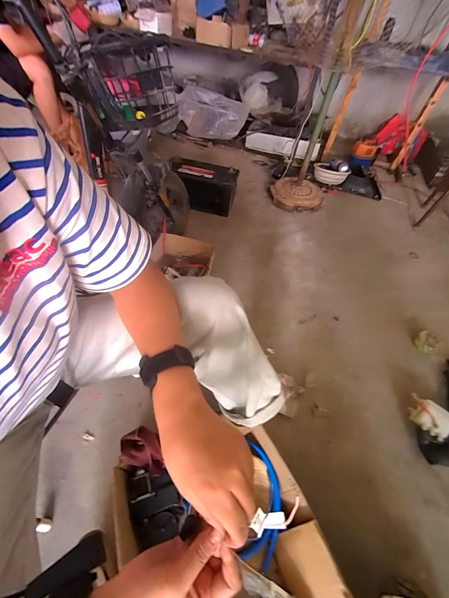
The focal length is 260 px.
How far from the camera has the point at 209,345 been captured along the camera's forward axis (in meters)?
0.370

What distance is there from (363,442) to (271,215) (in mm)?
1243

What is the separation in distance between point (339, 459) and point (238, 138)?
218.6cm

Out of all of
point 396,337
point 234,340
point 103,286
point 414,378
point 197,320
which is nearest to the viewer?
point 103,286

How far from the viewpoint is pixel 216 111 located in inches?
72.45

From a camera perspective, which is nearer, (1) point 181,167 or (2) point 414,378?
(2) point 414,378

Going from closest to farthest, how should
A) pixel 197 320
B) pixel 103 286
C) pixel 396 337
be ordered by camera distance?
pixel 103 286
pixel 197 320
pixel 396 337

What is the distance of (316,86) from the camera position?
5.615ft

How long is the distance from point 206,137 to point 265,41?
0.824 meters

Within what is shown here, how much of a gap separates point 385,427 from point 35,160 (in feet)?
3.597

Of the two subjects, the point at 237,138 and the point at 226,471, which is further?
the point at 237,138

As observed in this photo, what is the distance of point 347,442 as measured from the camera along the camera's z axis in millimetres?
838

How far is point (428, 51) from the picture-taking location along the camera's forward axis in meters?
1.605

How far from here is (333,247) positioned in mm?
1445

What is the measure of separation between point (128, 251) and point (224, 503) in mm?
266

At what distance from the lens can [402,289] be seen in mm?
1289

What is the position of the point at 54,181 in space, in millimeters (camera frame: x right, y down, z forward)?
(-129, -89, 196)

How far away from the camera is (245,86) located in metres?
2.189

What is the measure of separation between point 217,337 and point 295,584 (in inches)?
24.62

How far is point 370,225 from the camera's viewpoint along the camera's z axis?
157.6 centimetres

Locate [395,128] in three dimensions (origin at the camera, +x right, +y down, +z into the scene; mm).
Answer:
(1419, -1415, 2142)

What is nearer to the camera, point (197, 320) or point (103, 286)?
point (103, 286)

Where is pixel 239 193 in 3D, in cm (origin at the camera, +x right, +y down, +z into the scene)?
(10.1, -69.4, 169.7)
